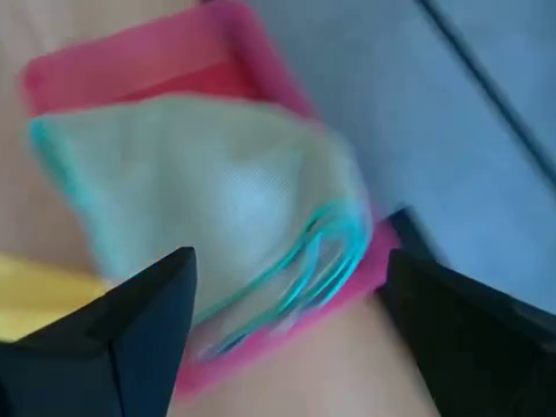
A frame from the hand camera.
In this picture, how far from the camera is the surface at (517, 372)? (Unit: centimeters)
6.7 centimeters.
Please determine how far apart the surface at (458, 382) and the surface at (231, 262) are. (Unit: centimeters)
18.1 centimeters.
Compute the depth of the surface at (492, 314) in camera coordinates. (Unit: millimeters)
73 millimeters.
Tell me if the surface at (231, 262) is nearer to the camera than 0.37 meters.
Yes.
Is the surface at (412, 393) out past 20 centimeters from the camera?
Yes.
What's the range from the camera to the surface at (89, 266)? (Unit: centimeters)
29.1 centimeters.
